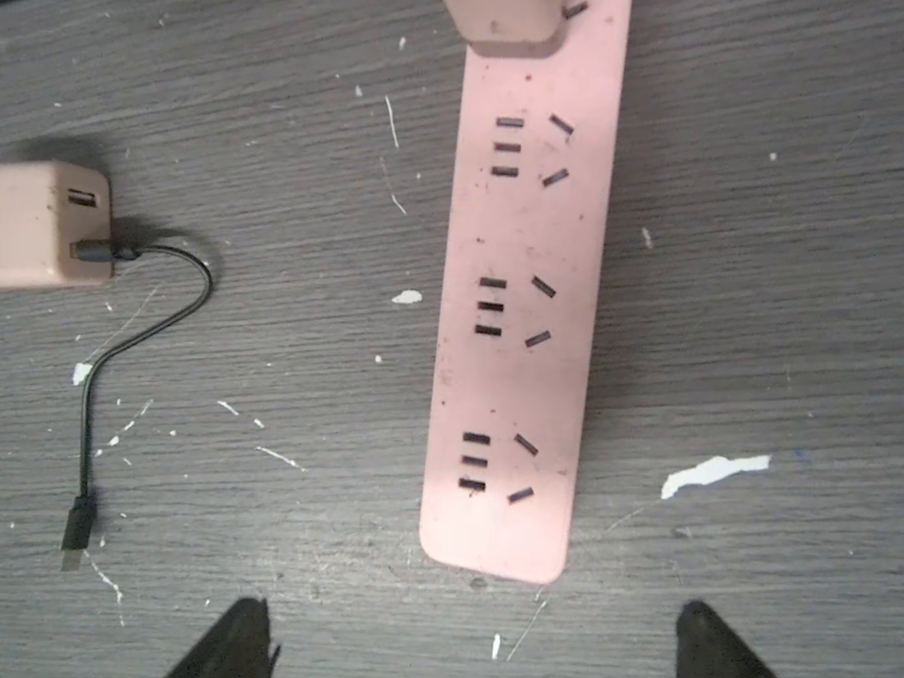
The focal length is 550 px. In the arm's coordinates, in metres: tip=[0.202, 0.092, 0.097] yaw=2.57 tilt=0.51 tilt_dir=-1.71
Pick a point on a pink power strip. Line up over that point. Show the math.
Pink power strip: pixel (538, 115)
Going straight down, the gripper lands at: (546, 503)
Error right in the image ≈ -0.003 m
Error up in the image ≈ 0.101 m
Image right, in the arm's axes = (cos(yaw), sin(yaw)) = (cos(2.57), sin(2.57)) = (-0.841, 0.541)
Image up, in the arm's axes = (-sin(yaw), cos(yaw)) = (-0.541, -0.841)
Move = error right × image right + error up × image up = -0.003 × (-0.841, 0.541) + 0.101 × (-0.541, -0.841) = (-0.052, -0.087) m
Goal = tip + move = (0.202, 0.092) + (-0.052, -0.087) = (0.150, 0.005) m
Distance to move = √((-0.052)² + (-0.087)²) = 0.101 m
Lined up to begin with (within 0.02 m)? 0.101 ≥ 0.02, so no
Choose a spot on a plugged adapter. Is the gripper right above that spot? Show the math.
Plugged adapter: pixel (23, 211)
Going straight down, the gripper lands at: (546, 503)
Error right in the image ≈ -0.175 m
Error up in the image ≈ 0.080 m
Image right, in the arm's axes = (cos(yaw), sin(yaw)) = (cos(2.57), sin(2.57)) = (-0.841, 0.541)
Image up, in the arm's axes = (-sin(yaw), cos(yaw)) = (-0.541, -0.841)
Move = error right × image right + error up × image up = -0.175 × (-0.841, 0.541) + 0.080 × (-0.541, -0.841) = (0.104, -0.162) m
Goal = tip + move = (0.202, 0.092) + (0.104, -0.162) = (0.306, -0.070) m
Distance to move = √(0.104² + (-0.162)²) = 0.193 m
Lined up (within 0.02 m)? 0.193 ≥ 0.02, so no
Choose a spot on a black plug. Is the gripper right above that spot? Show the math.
Black plug: pixel (84, 511)
Going straight down, the gripper lands at: (546, 503)
Error right in the image ≈ -0.184 m
Error up in the image ≈ -0.024 m
Image right, in the arm's axes = (cos(yaw), sin(yaw)) = (cos(2.57), sin(2.57)) = (-0.841, 0.541)
Image up, in the arm's axes = (-sin(yaw), cos(yaw)) = (-0.541, -0.841)
Move = error right × image right + error up × image up = -0.184 × (-0.841, 0.541) + (-0.024) × (-0.541, -0.841) = (0.168, -0.079) m
Goal = tip + move = (0.202, 0.092) + (0.168, -0.079) = (0.370, 0.013) m
Distance to move = √(0.168² + (-0.079)²) = 0.186 m
Lined up (within 0.02 m)? 0.186 ≥ 0.02, so no
